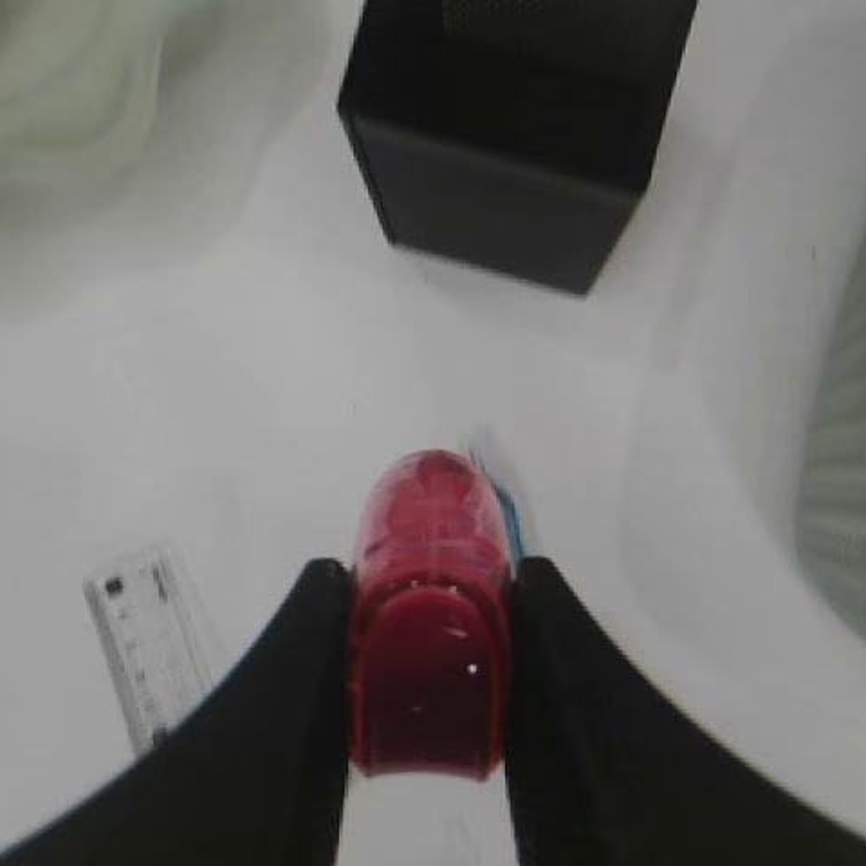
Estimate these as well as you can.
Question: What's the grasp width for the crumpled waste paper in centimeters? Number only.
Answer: not in the image

Question: Give the pixel coordinates of the red pencil sharpener.
Answer: (428, 632)

